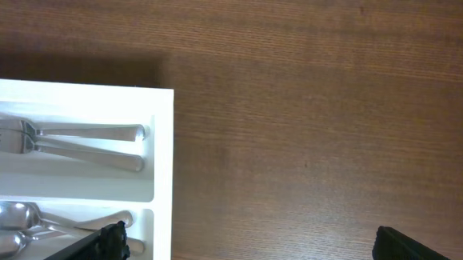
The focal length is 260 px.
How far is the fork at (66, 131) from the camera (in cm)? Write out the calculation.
Real size ≈ 15.2 cm
Edges: (14, 129), (146, 135)
Size in the image = √((146 - 14)² + (135 - 129)²) = 132 px
Depth = focal length · real size / size in the image = 260 · 15.2 / 132 = 29.9 cm
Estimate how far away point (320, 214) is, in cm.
31.9
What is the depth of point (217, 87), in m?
0.305
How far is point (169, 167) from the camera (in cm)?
26.5
